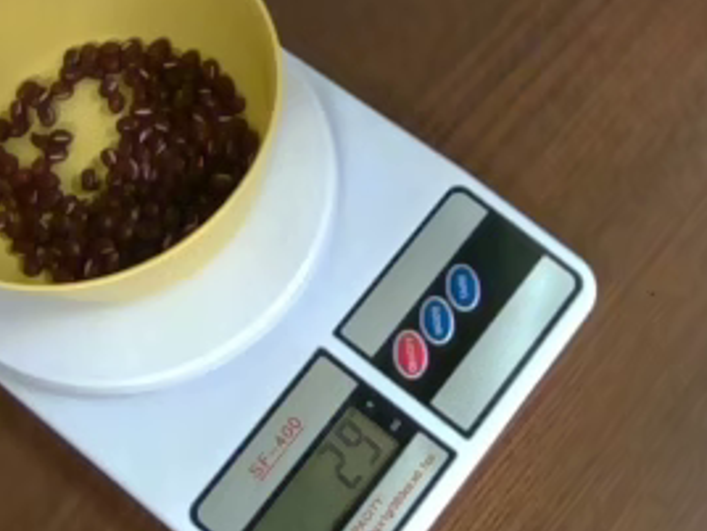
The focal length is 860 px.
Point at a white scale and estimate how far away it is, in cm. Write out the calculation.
Position in the image: (294, 397)
Endpoints: (111, 476), (383, 120)
Size in the image = sqrt((383 - 111)**2 + (476 - 120)**2) = 448 px
True size ~ 15.0 cm
Depth = focal length * true size / size in the image = 860 * 15.0 / 448 = 28.8 cm
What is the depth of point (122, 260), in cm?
26.4
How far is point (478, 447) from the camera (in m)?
0.276
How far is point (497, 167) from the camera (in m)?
0.320
